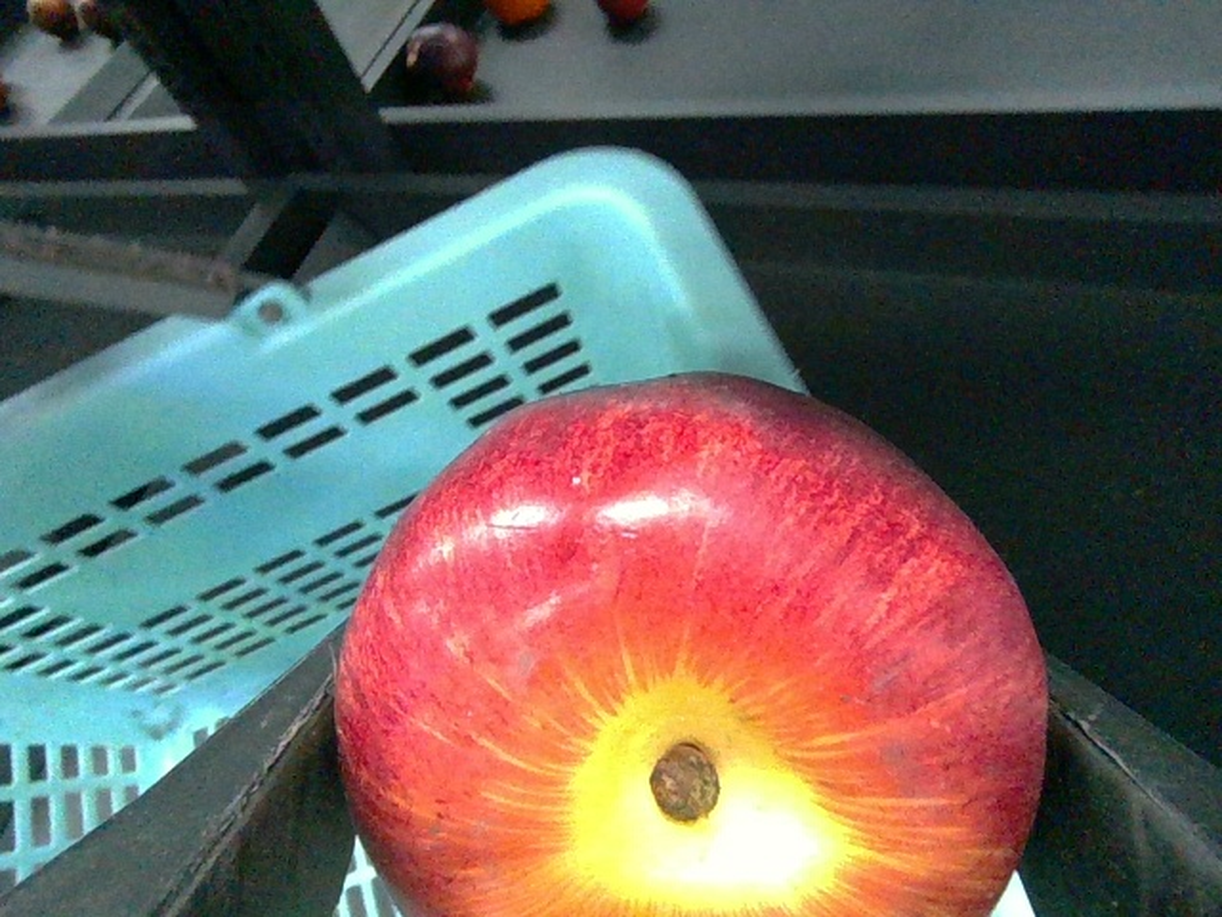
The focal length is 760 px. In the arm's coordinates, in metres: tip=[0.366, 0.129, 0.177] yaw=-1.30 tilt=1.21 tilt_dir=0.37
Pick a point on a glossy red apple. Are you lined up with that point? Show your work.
Glossy red apple: at (690, 648)
Spot straight below the gripper: (671, 638)
Offset right in the image ≈ 0.007 m
Offset up in the image ≈ -0.017 m
Image right, in the arm's axes = (cos(yaw), sin(yaw)) = (cos(-1.30), sin(-1.30)) = (0.267, -0.964)
Image up, in the arm's axes = (-sin(yaw), cos(yaw)) = (0.964, 0.267)
Move = offset right × image right + offset up × image up = 0.007 × (0.267, -0.964) + (-0.017) × (0.964, 0.267) = (-0.015, -0.011) m
Target = tip + move = (0.366, 0.129) + (-0.015, -0.011) = (0.351, 0.118) m
Distance to move = √((-0.015)² + (-0.011)²) = 0.019 m
Lined up (within 0.02 m)? 0.019 < 0.02, so yes
